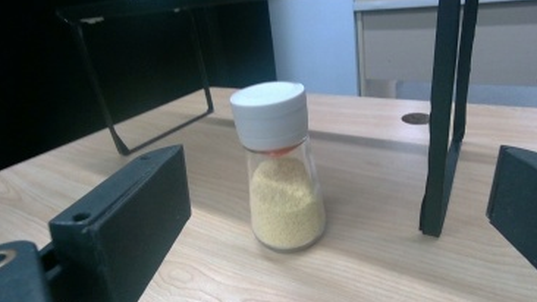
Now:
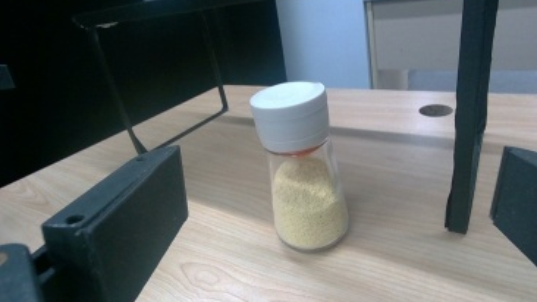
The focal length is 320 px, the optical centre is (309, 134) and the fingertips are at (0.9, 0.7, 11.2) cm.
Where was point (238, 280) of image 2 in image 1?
[212, 279]
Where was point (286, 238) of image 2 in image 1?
[262, 237]
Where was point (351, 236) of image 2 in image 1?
[327, 237]
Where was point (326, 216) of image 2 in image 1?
[302, 215]
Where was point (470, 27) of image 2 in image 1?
[444, 34]
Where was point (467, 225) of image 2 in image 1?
[440, 228]
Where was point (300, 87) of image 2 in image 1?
[280, 86]
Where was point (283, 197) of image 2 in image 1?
[261, 195]
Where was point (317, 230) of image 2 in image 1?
[293, 230]
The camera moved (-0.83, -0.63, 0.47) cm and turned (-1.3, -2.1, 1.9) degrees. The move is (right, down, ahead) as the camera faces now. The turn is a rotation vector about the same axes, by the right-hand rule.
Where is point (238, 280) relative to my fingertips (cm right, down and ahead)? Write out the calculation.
Same point in image 1: (212, 279)
Lens distortion: small
Corrected for the turn = (212, 279) rotated by (1.3, 2.1, -1.9) degrees = (230, 272)
Parallax in x = 230 - 238 = -8 px, too small to triangulate
Estimated depth: about 30.3 cm
Right of the camera = (x - centre x) * depth / focal length = (238 - 309) * 30.3 / 320 = -6.7 cm
Down from the camera = (y - centre y) * depth / focal length = (280 - 134) * 30.3 / 320 = 13.8 cm
Offset = (right, down, depth) - fingertips = (-6.7, 13.8, 30.3) - (0.9, 0.7, 11.2) = (-7.6, 13.1, 19.1) cm
If I closed now, would that point be between the fingertips? no
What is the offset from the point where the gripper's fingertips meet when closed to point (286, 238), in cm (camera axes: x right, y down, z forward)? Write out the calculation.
Same point in image 1: (262, 237)
Lens distortion: small
Corrected for the turn = (262, 237) rotated by (1.3, 2.1, -1.9) degrees = (277, 230)
Parallax in x = 277 - 286 = -9 px, too small to triangulate
Estimated depth: about 31.4 cm
Right of the camera = (x - centre x) * depth / focal length = (286 - 309) * 31.4 / 320 = -2.3 cm
Down from the camera = (y - centre y) * depth / focal length = (238 - 134) * 31.4 / 320 = 10.2 cm
Offset = (right, down, depth) - fingertips = (-2.3, 10.2, 31.4) - (0.9, 0.7, 11.2) = (-3.2, 9.5, 20.2) cm
If I closed now, would that point be between the fingertips? no
